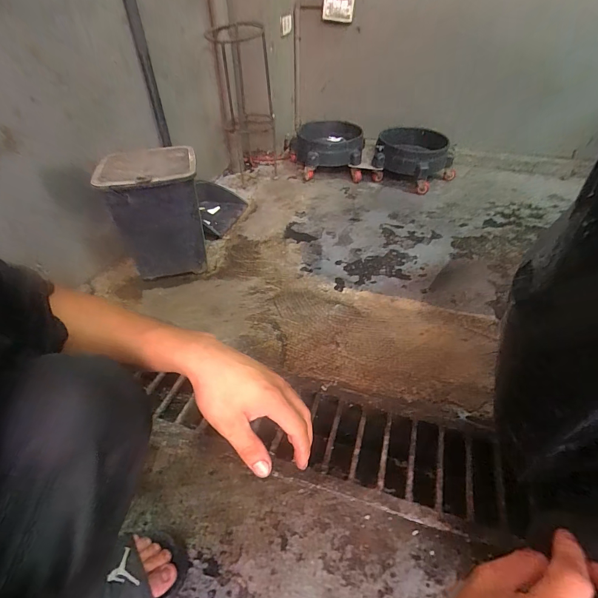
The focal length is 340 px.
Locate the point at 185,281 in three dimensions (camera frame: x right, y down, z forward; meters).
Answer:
(-0.337, -0.053, 1.023)

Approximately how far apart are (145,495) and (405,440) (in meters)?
0.56

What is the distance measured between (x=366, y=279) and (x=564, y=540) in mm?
797

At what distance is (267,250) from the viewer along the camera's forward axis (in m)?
1.11

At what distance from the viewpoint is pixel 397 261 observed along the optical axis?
1.08 meters

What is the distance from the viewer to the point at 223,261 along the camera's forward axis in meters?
1.07

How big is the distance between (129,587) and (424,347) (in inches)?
27.34

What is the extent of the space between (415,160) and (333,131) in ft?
1.48

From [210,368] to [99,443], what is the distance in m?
0.11

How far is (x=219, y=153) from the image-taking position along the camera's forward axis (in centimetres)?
145.0

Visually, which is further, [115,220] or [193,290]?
[193,290]

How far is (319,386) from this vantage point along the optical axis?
75.3 centimetres

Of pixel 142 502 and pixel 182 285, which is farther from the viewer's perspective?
pixel 182 285

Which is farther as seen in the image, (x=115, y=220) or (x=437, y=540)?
(x=115, y=220)

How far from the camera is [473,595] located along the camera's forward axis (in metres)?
0.25

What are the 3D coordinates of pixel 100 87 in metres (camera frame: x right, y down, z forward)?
(-0.521, -0.556, 0.905)

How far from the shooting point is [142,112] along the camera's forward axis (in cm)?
102.9

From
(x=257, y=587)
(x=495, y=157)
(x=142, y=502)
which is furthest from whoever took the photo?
(x=495, y=157)

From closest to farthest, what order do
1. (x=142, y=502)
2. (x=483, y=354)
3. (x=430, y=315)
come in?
(x=142, y=502), (x=483, y=354), (x=430, y=315)

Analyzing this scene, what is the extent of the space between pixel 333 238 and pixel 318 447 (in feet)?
2.17

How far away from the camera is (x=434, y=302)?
0.94 metres

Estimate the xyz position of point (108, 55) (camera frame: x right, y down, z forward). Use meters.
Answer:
(-0.494, -0.631, 0.893)

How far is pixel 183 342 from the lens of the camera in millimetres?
341
